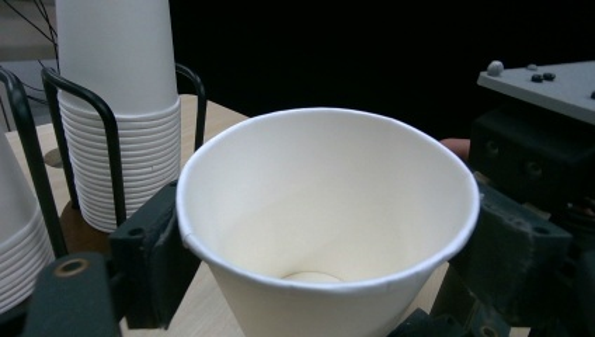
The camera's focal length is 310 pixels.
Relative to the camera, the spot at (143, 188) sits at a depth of 21.7 centimeters.
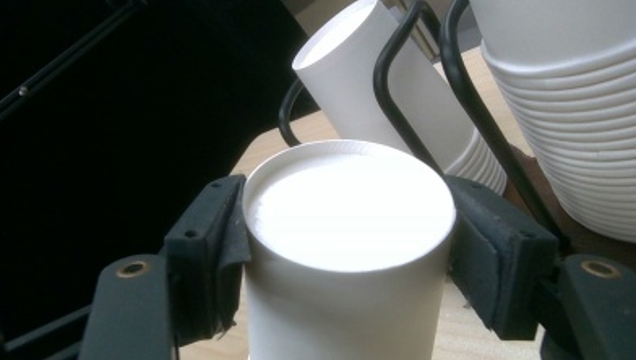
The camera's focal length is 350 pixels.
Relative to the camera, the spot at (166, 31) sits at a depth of 125.7 centimeters.
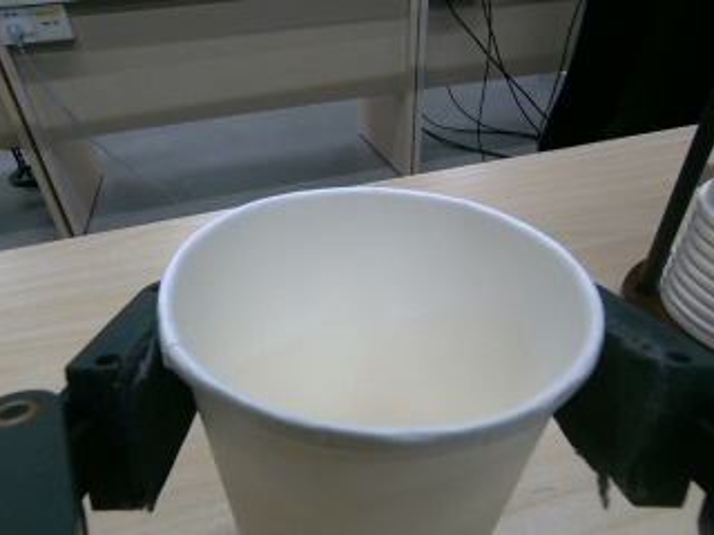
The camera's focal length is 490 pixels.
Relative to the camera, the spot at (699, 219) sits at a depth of 17.9 centimeters.
